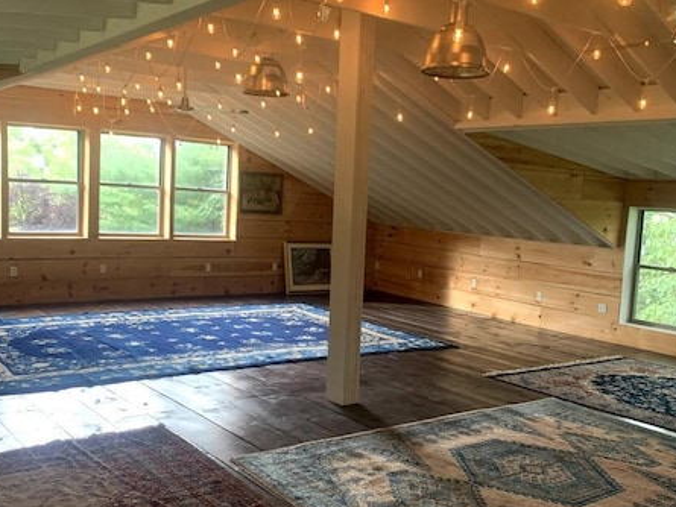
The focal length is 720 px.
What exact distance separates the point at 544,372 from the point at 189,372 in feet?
9.52

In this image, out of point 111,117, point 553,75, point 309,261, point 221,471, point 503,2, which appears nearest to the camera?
point 221,471

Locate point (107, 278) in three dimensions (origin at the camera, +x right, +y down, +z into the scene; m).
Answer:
(-2.80, 0.31, 8.70)

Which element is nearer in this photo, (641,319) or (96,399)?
(96,399)

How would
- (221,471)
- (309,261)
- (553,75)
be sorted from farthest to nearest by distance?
1. (309,261)
2. (553,75)
3. (221,471)

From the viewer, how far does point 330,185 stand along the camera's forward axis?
32.3 feet

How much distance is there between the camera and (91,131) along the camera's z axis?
27.8 feet

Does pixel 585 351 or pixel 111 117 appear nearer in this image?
pixel 585 351

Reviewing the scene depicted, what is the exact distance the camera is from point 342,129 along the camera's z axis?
469 centimetres

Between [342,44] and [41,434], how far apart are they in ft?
9.75

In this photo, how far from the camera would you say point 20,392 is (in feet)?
15.2

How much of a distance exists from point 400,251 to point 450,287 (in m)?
1.13

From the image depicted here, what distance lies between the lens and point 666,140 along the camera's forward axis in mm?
5912

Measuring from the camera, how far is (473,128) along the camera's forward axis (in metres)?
6.29

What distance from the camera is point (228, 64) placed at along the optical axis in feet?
20.6

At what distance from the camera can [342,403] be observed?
4697 mm

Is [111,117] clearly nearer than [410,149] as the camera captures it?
No

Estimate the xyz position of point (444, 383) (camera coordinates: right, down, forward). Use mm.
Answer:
(814, 995, 5438)

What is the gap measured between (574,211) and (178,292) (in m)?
4.98

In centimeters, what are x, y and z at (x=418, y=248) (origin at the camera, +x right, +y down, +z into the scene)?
(110, -7, 979)

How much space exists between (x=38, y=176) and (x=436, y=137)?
4619mm

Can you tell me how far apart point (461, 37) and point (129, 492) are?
248cm

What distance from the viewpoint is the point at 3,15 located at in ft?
12.2
